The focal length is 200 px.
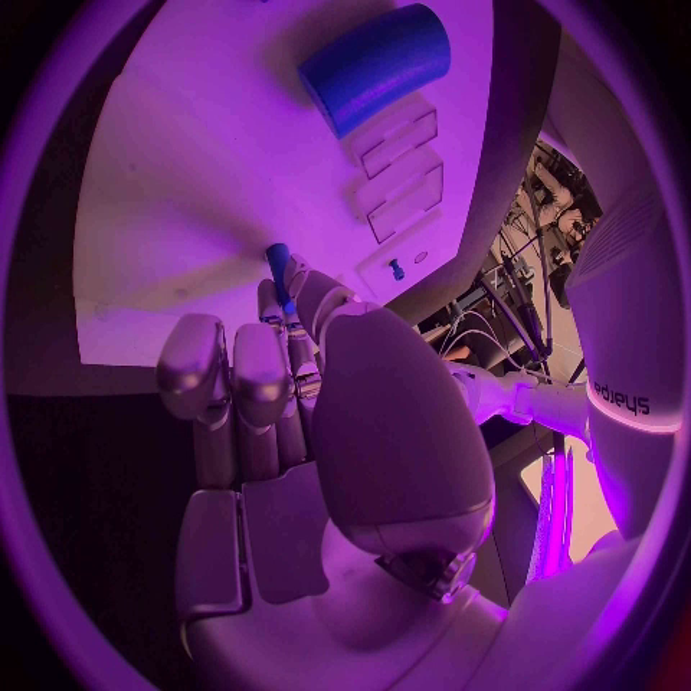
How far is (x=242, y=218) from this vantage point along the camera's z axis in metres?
0.103

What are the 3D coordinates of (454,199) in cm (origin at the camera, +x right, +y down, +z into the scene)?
(12.8, -13.1, 17.2)

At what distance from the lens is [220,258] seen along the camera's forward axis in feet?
0.384

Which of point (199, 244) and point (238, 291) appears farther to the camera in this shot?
point (238, 291)

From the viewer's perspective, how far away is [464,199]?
17.8 centimetres

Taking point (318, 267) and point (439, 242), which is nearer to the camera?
point (318, 267)

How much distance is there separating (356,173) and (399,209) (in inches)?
1.90

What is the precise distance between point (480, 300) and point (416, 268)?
148.5 centimetres

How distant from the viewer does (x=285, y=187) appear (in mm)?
102

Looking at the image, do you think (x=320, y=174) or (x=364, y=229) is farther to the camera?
(x=364, y=229)

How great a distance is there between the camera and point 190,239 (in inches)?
3.61

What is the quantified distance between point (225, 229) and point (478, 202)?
0.290 m

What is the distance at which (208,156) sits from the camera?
64 mm

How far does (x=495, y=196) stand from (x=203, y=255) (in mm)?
352

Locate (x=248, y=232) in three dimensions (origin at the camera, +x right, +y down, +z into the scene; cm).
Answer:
(-6.2, -6.0, 11.3)

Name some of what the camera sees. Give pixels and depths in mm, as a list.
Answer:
- peg [279,272]: 119 mm

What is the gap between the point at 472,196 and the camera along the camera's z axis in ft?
0.593

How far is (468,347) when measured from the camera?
153.4cm
